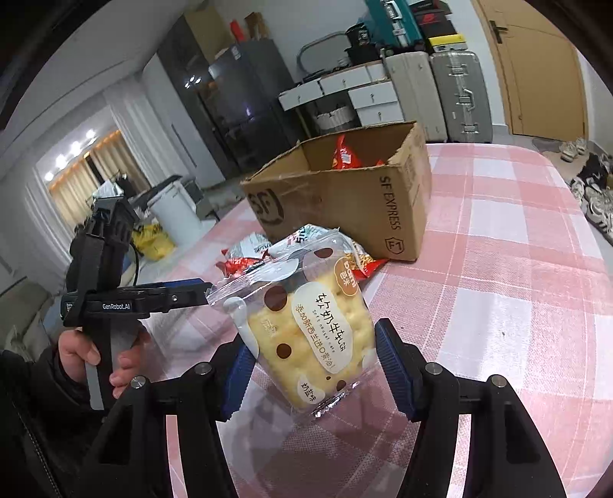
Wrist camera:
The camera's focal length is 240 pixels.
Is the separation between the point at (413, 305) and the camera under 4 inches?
no

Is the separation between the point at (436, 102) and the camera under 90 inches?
yes

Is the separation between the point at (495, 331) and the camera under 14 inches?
yes

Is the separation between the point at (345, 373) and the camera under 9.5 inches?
yes

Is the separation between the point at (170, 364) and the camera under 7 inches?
no

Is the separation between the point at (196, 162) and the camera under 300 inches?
yes

